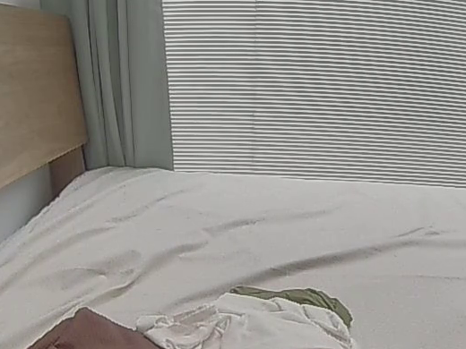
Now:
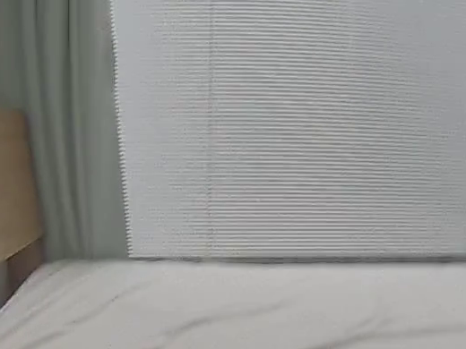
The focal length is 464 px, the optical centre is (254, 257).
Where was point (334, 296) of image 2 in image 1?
[378, 213]
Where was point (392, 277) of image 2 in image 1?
[436, 201]
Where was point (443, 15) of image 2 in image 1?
out of view
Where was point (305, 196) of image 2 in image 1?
[352, 117]
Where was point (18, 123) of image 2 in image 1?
[64, 33]
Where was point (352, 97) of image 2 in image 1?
[404, 18]
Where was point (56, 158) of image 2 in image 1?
[101, 69]
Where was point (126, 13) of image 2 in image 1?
out of view
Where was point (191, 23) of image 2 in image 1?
out of view
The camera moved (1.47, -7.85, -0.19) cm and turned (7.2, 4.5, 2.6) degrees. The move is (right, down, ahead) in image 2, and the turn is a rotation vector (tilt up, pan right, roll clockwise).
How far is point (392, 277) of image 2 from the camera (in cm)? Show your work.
In image 1: (436, 201)
Lens distortion: too large to triangulate
Depth ~ 133.6 cm
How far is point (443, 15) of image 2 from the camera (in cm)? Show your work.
In image 1: out of view, so can't triangulate
Depth ~ 144.1 cm
